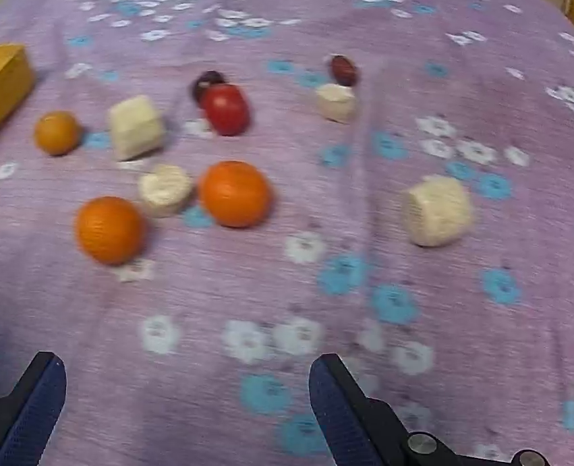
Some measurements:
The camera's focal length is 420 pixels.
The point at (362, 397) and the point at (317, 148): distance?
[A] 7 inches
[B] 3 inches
A
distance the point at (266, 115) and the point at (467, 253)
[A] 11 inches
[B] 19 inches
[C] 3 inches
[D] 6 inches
D
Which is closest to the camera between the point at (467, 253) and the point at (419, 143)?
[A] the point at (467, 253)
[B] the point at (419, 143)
A
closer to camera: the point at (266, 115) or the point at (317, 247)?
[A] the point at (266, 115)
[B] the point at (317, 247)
B
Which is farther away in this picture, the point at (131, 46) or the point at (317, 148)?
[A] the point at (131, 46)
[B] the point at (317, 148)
A
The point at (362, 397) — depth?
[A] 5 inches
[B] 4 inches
B
